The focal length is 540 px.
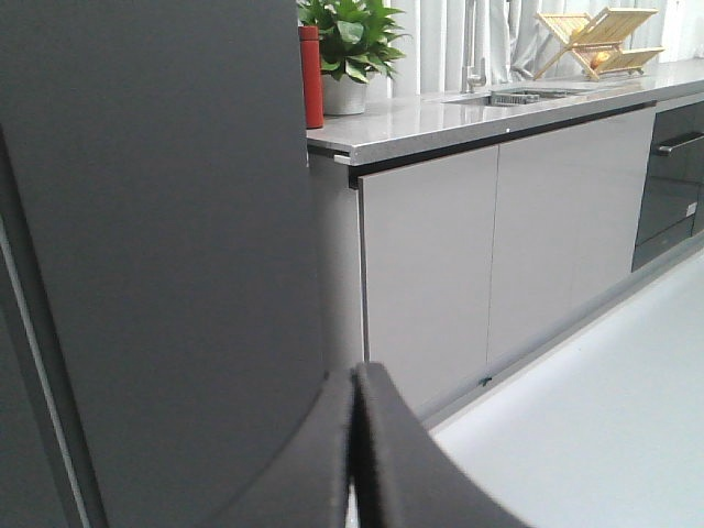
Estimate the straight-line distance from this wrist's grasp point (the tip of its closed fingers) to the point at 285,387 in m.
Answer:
0.854

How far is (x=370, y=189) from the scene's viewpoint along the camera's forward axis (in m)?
1.260

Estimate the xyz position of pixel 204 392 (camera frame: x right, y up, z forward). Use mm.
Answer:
(-235, -216, 835)

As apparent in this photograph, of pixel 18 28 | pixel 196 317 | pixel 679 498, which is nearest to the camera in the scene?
pixel 18 28

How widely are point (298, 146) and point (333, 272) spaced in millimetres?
528

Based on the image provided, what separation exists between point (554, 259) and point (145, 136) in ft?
5.285

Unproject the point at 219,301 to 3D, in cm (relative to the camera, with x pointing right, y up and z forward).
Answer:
(-20.7, -7.5, 81.5)

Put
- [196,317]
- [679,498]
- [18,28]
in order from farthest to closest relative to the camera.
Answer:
[679,498], [196,317], [18,28]

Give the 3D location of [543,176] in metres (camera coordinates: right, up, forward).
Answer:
(0.613, 0.249, 1.768)

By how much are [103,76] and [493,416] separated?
4.349ft

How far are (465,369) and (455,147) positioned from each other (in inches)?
27.41

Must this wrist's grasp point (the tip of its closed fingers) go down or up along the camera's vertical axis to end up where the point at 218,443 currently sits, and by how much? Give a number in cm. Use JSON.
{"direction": "down", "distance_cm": 27.7}

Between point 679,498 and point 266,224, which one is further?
point 679,498

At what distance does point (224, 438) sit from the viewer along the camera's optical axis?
0.880 m

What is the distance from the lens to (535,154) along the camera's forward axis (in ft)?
5.594

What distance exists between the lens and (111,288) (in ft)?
2.307

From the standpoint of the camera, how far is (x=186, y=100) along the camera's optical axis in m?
0.704

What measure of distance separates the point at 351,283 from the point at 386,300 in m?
0.136

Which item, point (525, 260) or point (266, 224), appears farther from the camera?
point (525, 260)

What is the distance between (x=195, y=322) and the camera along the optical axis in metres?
0.796

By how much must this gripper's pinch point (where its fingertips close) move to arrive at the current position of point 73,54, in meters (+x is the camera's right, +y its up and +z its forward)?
(-0.319, 0.255, 0.494)

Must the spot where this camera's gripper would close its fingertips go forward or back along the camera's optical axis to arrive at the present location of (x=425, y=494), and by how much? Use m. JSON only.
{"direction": "back", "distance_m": 0.049}

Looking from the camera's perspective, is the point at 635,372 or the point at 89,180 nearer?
the point at 89,180

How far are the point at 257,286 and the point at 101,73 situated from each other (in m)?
0.369

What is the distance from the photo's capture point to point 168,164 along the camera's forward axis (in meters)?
0.712

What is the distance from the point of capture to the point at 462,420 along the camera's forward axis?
1.537 meters

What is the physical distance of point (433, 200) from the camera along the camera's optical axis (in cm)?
142.4
